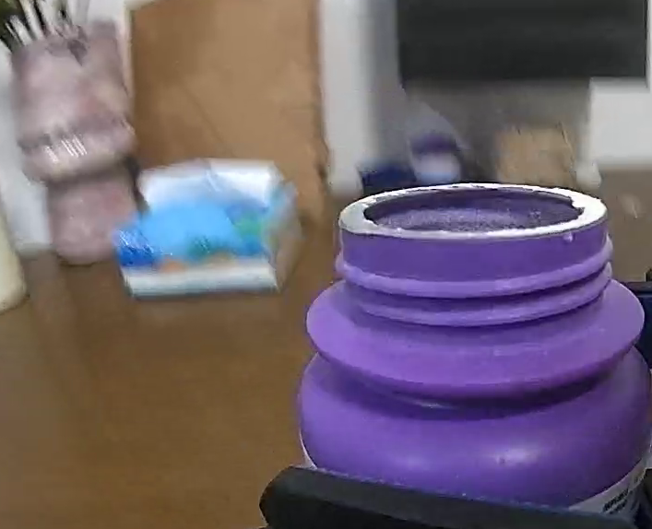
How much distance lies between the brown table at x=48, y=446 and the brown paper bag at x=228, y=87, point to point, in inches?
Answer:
15.1 inches.
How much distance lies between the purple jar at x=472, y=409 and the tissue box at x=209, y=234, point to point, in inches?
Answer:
14.8 inches.
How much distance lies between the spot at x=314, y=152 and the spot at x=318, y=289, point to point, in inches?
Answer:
7.3 inches.
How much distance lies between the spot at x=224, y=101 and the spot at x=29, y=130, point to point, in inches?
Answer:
8.1 inches.
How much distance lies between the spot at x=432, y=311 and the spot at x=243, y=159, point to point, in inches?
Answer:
20.4 inches.
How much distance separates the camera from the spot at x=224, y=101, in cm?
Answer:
56.0 centimeters.
